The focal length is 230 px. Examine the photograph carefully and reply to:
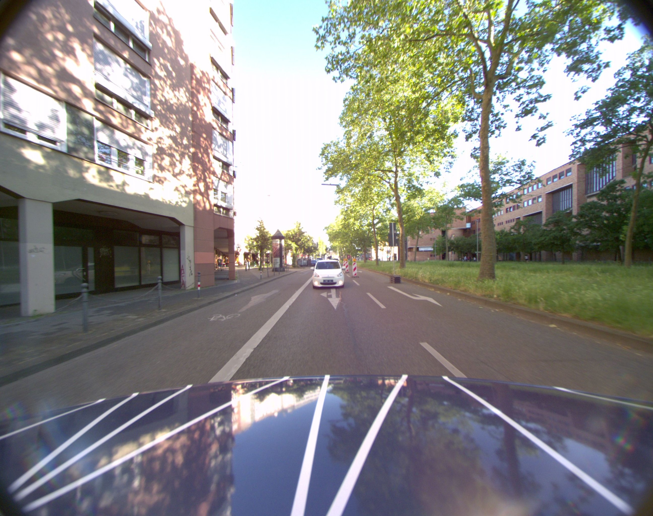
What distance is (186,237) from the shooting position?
11299 millimetres

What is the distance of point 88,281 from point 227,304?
6.00 metres

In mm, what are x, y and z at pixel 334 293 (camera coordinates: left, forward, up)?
(-330, 10816, -1553)

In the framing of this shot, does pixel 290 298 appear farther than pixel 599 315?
Yes

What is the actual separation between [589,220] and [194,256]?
121ft

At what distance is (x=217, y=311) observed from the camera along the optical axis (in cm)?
776

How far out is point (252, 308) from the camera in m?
8.19

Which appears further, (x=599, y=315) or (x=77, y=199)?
(x=77, y=199)

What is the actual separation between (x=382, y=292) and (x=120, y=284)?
12.4 metres

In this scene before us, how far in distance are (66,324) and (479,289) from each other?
1230cm

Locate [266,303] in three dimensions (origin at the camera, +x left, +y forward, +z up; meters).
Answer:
(2.34, 8.81, -1.65)

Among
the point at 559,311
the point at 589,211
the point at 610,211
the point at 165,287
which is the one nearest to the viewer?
the point at 559,311

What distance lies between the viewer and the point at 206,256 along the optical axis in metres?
12.2

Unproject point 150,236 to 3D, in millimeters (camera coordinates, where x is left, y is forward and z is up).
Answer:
(9377, 12088, 1279)

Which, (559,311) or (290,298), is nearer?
(559,311)

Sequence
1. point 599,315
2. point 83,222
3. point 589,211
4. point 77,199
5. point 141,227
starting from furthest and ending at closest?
1. point 589,211
2. point 141,227
3. point 83,222
4. point 77,199
5. point 599,315

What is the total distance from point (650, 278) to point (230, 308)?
19.6 metres

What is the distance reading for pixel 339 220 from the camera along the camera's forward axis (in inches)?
2780

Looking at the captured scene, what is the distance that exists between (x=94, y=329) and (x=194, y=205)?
738 cm

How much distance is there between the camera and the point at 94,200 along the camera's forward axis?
7.41 metres

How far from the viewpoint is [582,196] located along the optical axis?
148 ft

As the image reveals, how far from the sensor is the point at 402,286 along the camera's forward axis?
13.5 m

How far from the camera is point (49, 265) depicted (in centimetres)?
640
